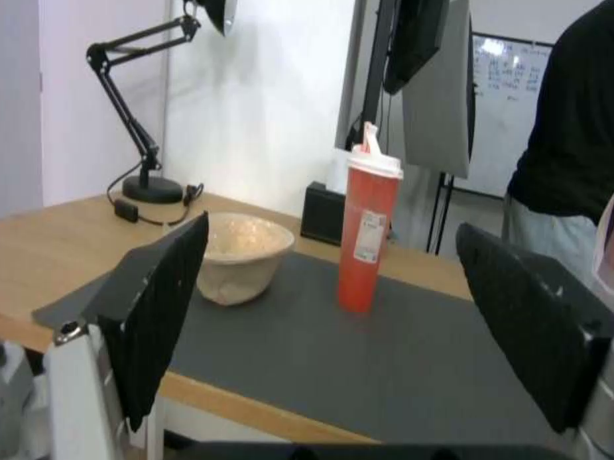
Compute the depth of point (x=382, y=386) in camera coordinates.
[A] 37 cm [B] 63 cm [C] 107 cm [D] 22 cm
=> A
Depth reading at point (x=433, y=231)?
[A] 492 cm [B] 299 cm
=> B
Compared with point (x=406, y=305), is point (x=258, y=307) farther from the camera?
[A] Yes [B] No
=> B
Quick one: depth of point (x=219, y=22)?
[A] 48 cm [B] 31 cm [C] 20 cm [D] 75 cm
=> D
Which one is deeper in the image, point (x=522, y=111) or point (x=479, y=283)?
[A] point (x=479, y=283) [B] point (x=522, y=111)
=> B
